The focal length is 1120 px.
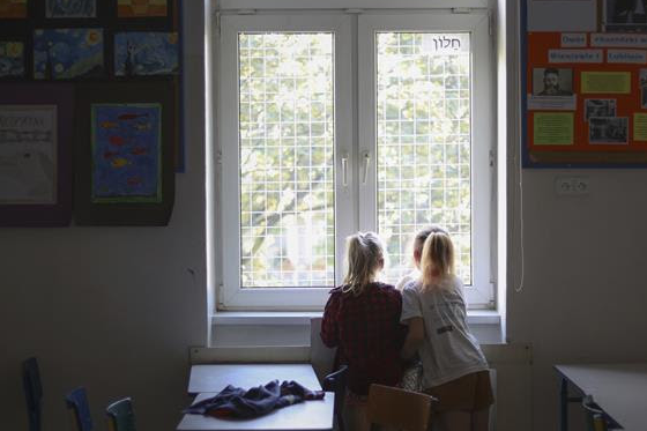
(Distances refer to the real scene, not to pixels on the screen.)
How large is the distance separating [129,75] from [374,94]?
3.80ft

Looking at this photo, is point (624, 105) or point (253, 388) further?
point (624, 105)

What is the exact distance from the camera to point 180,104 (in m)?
5.18

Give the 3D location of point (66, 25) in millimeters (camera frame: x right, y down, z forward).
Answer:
(-1175, -866, 5217)

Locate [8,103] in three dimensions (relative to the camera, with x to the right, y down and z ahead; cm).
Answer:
(-144, -51, 523)

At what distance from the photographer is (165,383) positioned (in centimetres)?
520

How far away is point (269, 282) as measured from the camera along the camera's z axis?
548 cm

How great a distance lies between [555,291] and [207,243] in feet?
5.36

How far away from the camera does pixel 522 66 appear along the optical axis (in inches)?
202

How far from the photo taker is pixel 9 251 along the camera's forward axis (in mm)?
5250

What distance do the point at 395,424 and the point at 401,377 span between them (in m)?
0.64

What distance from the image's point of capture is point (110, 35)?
17.0 feet

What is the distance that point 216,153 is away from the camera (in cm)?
541

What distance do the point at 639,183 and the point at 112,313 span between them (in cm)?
252

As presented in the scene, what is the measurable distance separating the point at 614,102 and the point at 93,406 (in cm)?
279

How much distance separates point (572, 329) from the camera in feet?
16.9

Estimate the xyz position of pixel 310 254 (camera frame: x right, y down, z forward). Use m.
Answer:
(-0.06, 0.19, 5.46)

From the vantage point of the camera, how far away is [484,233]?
214 inches

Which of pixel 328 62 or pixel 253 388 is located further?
pixel 328 62

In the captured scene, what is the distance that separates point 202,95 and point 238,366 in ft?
4.11
